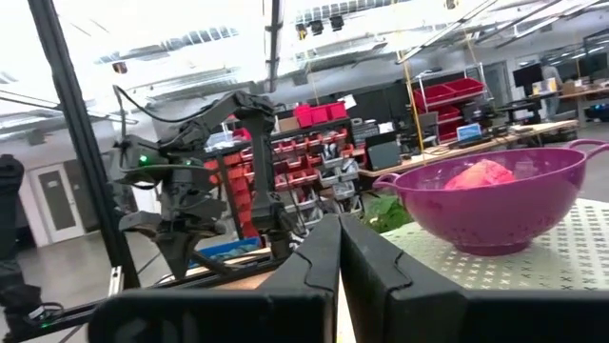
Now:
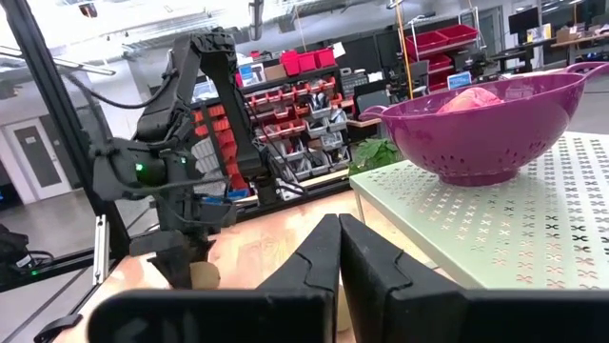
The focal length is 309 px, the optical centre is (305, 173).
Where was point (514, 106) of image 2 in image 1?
[523, 184]
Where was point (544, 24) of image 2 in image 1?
[548, 78]
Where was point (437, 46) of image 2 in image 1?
[445, 98]
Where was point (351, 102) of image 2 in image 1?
[362, 151]
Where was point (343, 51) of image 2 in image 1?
[354, 103]
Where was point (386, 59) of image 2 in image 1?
[396, 110]
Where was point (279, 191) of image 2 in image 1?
[292, 245]
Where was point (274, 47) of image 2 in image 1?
[288, 98]
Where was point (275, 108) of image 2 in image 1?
[288, 157]
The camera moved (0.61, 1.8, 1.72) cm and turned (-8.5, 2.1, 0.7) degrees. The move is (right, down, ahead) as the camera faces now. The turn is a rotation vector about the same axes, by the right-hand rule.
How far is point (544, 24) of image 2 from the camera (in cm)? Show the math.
Match in image 1: (548, 78)
Lens distortion: small
With the camera's turn undone = (548, 78) rotated by (8.5, -2.1, -0.7) degrees = (542, 26)
Shift in x = 542 - 544 = -2 px, too small to triangulate
Depth ~ 428.5 cm
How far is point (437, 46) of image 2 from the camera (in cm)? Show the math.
Match in image 1: (445, 98)
Lens distortion: small
With the camera's turn undone = (445, 98) rotated by (8.5, -2.1, -0.7) degrees = (437, 47)
Shift in y = 47 - 46 = 1 px, too small to triangulate
Depth ~ 417.7 cm
